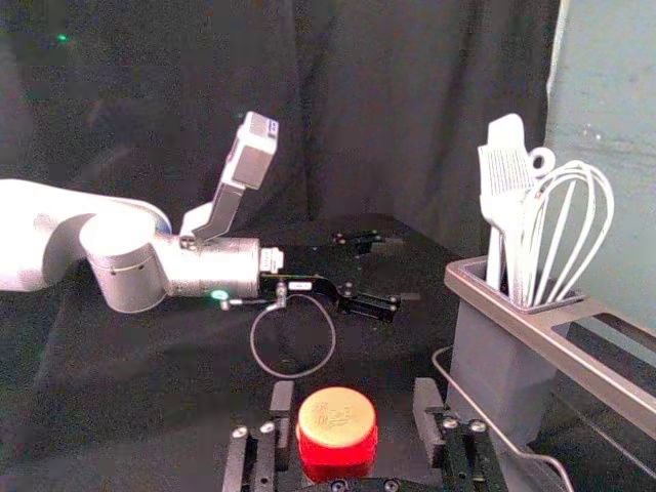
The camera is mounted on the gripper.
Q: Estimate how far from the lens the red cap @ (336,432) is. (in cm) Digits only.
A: 14
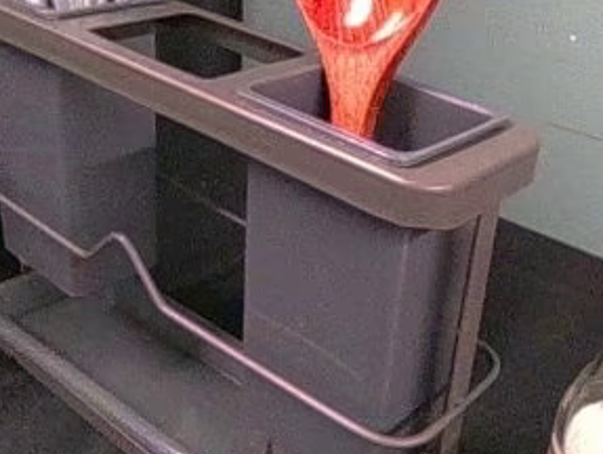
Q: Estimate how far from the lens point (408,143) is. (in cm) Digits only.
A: 26
